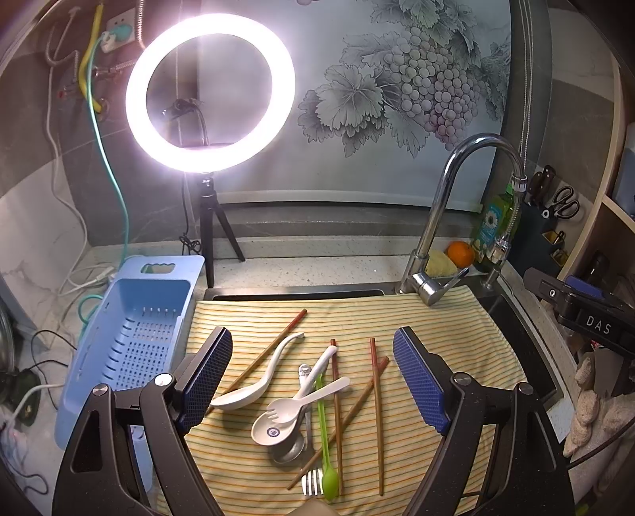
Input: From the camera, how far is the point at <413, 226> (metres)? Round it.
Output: Depth: 0.55 metres.
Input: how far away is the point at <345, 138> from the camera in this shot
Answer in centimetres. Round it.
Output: About 46 centimetres.
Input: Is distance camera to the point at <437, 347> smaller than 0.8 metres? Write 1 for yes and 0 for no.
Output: 1
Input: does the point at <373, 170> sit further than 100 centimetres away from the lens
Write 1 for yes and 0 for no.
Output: 0
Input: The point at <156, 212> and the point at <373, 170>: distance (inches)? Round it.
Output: They're about 19 inches apart.
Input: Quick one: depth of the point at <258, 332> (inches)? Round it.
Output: Close to 14 inches.
